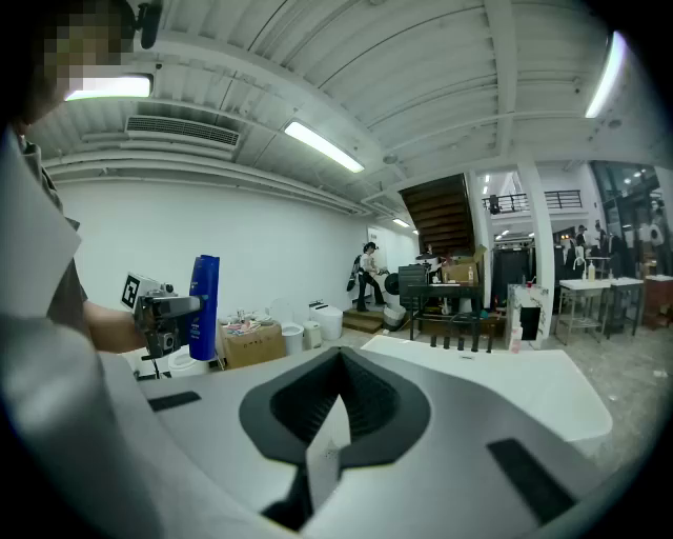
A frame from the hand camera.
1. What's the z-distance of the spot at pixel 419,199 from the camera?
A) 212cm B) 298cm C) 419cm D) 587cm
B)
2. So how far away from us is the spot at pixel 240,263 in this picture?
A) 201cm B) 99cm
A)
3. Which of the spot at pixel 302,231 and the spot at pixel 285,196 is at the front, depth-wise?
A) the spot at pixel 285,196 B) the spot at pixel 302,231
A)
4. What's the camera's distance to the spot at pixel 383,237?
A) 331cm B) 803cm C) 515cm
C)
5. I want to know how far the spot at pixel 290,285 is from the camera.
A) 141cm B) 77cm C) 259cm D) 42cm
C)
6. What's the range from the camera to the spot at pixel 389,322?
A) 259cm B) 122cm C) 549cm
A)
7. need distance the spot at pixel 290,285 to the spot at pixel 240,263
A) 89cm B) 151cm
A)
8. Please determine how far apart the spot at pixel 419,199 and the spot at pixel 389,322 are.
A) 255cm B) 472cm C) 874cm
A)
